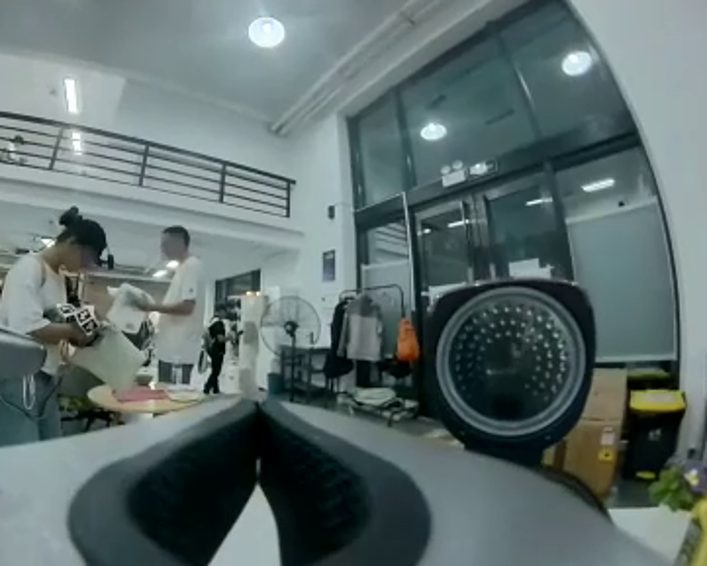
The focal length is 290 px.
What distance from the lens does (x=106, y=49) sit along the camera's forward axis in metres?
2.469

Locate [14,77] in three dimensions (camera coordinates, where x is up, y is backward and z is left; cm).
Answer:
(357.4, -210.3, 546.6)

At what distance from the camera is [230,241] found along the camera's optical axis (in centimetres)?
430.0

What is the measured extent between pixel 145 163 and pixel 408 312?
402.0 centimetres

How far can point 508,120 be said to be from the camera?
296.6cm

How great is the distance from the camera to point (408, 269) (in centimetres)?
379.1

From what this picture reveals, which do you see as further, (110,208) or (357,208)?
(357,208)

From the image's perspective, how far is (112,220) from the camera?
2802 mm

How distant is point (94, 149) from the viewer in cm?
273.9

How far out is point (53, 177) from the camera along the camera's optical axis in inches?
82.84

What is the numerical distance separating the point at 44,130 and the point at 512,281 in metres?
5.017

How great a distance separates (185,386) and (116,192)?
2.863 m

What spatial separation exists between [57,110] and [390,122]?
20.826ft

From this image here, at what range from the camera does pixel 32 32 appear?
1.571 m

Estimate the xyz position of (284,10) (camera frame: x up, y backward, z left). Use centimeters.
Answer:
(353.6, -288.6, 64.0)

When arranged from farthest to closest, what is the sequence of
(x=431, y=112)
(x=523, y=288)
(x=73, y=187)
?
(x=431, y=112), (x=73, y=187), (x=523, y=288)

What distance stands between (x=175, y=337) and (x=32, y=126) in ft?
13.235

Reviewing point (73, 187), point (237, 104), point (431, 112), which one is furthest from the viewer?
point (237, 104)

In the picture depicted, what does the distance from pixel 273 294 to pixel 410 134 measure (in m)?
3.256

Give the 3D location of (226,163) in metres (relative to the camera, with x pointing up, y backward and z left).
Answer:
(1.902, -4.095, 1.930)

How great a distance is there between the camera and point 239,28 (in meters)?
2.972

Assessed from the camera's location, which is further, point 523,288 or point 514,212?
point 514,212

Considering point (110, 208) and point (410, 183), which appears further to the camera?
point (410, 183)
